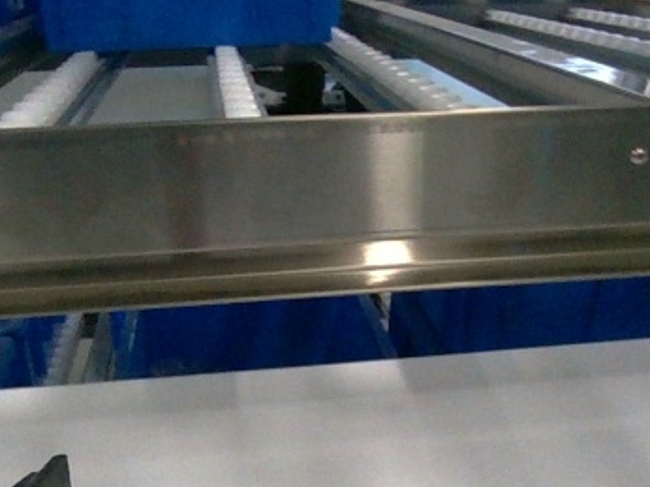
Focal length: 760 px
The white table located at (x=446, y=480) has a depth from the camera of 399mm.
From the lens, the surface at (x=355, y=469) is about 405mm away.
The distance from the white table located at (x=446, y=480) to the surface at (x=335, y=343) is 761mm.
Of the surface at (x=299, y=474) and the surface at (x=27, y=354), the one with the larger depth is the surface at (x=27, y=354).
The camera is separated from the surface at (x=139, y=271) by 400mm.
The surface at (x=479, y=271) has a depth from the camera of 423mm.
Measured from the camera, the closer of the surface at (x=335, y=343) and the surface at (x=4, y=204) is the surface at (x=4, y=204).
The surface at (x=355, y=469) and the surface at (x=299, y=474) are 31mm apart.
